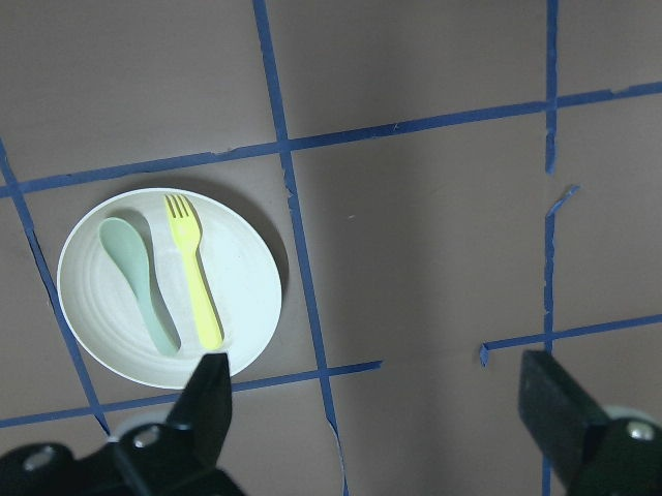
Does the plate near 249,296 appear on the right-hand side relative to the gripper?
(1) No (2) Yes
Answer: 1
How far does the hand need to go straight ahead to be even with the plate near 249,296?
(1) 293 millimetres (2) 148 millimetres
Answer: 1
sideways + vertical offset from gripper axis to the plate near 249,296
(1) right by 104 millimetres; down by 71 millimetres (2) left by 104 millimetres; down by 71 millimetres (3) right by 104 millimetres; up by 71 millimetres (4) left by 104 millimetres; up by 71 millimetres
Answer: 2
